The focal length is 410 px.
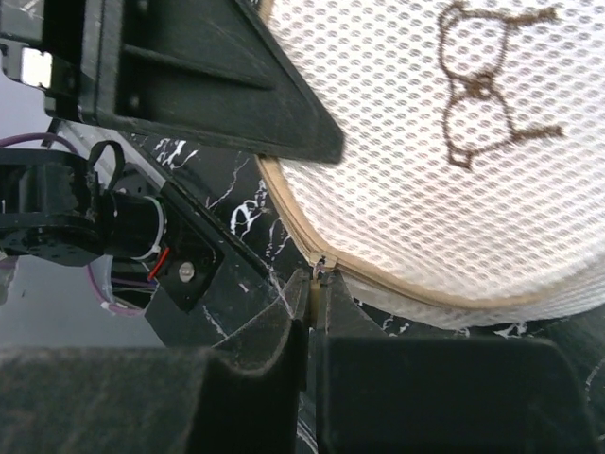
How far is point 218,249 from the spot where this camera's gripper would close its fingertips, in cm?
25.3

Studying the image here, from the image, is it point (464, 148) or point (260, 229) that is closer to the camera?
point (464, 148)

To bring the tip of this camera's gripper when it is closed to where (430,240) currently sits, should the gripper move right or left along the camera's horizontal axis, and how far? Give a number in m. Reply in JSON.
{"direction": "right", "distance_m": 0.038}

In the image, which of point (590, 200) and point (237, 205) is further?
point (237, 205)

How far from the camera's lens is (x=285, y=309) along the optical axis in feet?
0.335

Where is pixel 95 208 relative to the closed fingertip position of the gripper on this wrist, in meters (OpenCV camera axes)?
(-0.175, -0.034, 0.204)

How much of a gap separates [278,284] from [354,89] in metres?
0.222

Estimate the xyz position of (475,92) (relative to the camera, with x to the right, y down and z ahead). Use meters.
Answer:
(0.057, -0.045, 0.131)

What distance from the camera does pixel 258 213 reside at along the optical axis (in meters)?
0.363

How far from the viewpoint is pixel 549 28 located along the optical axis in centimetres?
12.0

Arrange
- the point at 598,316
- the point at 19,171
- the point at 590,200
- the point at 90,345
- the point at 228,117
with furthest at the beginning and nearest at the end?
the point at 90,345, the point at 19,171, the point at 598,316, the point at 228,117, the point at 590,200

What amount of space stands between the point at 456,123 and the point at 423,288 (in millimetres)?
57

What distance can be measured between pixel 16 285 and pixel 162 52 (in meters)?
0.625

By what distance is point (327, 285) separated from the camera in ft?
0.407

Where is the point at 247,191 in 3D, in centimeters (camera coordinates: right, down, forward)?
(-4.9, -3.2, 37.5)

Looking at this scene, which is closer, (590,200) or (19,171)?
(590,200)

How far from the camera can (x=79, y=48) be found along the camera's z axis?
137mm

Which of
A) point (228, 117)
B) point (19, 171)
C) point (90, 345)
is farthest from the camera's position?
point (90, 345)

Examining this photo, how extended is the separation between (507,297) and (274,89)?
0.107 meters

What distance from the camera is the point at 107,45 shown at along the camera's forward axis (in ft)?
0.419

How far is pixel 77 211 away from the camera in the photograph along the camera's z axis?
335mm

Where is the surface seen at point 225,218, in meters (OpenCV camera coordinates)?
(-0.070, -0.008, 0.386)

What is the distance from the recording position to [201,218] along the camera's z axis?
406mm

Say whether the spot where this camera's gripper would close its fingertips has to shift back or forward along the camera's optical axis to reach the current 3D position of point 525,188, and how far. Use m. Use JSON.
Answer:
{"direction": "back", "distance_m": 0.023}

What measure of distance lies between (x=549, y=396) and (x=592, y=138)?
4.76 inches

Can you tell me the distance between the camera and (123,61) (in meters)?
0.131

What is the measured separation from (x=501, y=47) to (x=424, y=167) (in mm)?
45
